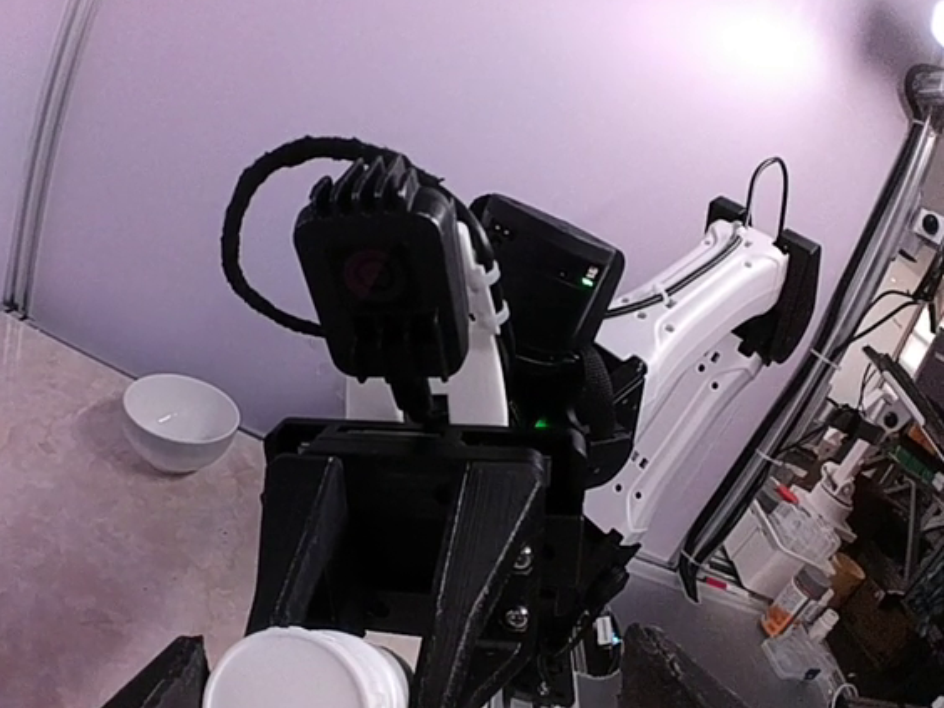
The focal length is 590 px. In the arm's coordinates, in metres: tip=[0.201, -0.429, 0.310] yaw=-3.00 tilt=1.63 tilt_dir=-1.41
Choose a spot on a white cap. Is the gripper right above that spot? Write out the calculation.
White cap: at (298, 700)
Where the gripper would land: (402, 690)
Gap right in the image ≈ -0.019 m
Gap up in the image ≈ -0.009 m
Image right, in the arm's axes = (cos(yaw), sin(yaw)) = (cos(-3.00), sin(-3.00)) = (-0.990, -0.141)
Image up, in the arm's axes = (-sin(yaw), cos(yaw)) = (0.141, -0.990)
Move = gap right × image right + gap up × image up = -0.019 × (-0.990, -0.141) + (-0.009) × (0.141, -0.990) = (0.018, 0.012) m
Target = tip + move = (0.201, -0.429) + (0.018, 0.012) = (0.219, -0.417) m
Length of the move = √(0.018² + 0.012²) = 0.022 m
Lined up (within 0.02 m)? 0.022 ≥ 0.02, so no
